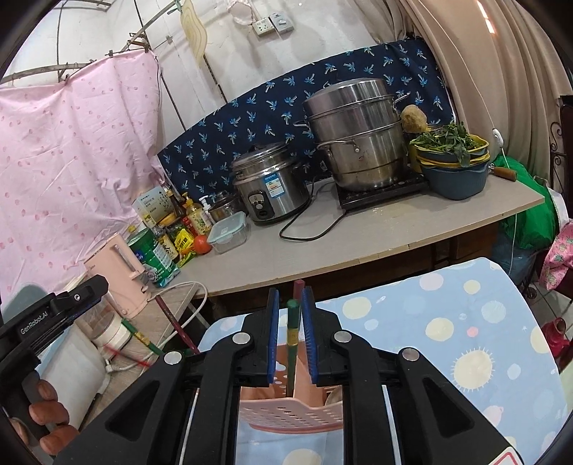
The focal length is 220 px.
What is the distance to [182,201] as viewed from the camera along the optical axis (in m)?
1.020

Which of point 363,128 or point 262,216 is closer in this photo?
point 363,128

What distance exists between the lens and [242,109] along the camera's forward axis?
0.846 meters

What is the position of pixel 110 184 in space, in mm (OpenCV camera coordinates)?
(-791, -251, 734)

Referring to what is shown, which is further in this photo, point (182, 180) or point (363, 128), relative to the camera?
point (182, 180)

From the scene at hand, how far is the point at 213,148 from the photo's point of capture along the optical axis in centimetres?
96.9

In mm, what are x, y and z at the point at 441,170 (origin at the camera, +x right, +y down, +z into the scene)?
(388, -178, 442)

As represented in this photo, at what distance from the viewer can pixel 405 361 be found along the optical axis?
6.0 cm

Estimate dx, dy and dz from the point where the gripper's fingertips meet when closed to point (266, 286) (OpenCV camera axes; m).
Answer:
(-0.054, 0.078, 0.414)

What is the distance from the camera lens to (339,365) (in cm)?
6.6

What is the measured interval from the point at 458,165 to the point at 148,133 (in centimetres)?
129.9

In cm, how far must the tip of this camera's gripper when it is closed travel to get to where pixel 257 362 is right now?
6.2

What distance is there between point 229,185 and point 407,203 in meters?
0.853

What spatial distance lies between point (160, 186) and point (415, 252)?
3.996 ft

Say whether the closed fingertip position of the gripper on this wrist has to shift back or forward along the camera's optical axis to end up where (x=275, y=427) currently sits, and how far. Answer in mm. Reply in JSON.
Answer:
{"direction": "forward", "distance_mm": 94}

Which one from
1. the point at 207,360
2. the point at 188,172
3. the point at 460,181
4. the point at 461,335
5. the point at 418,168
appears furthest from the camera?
the point at 188,172

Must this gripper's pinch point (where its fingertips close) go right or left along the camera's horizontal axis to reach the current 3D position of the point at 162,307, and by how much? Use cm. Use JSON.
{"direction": "left", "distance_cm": 15.7}

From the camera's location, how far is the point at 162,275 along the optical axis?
0.716 metres

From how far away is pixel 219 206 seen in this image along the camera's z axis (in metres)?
0.959

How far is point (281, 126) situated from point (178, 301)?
2.585 feet

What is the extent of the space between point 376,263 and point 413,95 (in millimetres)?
719

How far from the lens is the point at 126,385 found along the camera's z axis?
30.7 centimetres

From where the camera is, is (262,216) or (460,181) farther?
(262,216)

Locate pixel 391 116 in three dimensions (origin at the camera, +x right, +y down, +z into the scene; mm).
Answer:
(287, -344, 498)

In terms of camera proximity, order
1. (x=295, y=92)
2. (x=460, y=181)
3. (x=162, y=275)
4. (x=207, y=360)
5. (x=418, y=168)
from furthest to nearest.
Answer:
(x=295, y=92)
(x=162, y=275)
(x=418, y=168)
(x=460, y=181)
(x=207, y=360)

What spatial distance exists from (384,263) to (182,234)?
0.798 m

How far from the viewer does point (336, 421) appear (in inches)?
7.85
